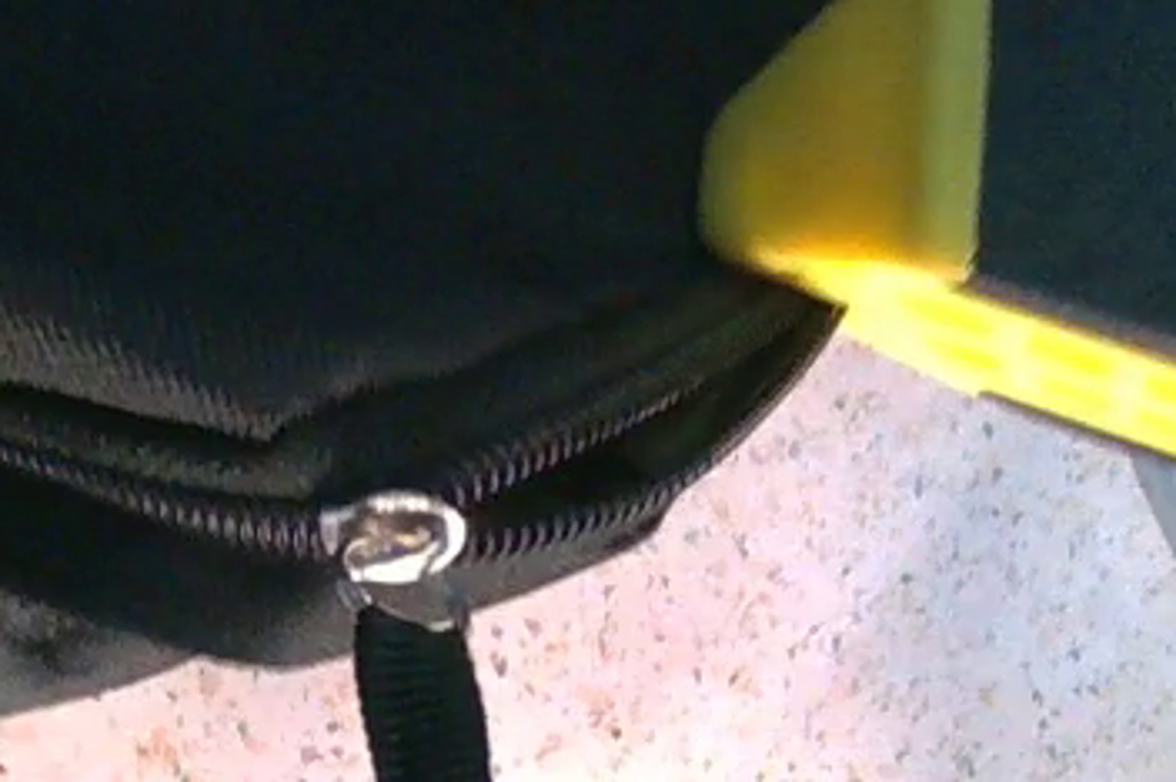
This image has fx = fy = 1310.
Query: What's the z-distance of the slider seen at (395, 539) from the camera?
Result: The depth is 11.6 cm.
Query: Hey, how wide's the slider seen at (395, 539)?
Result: Roughly 1.2 cm.
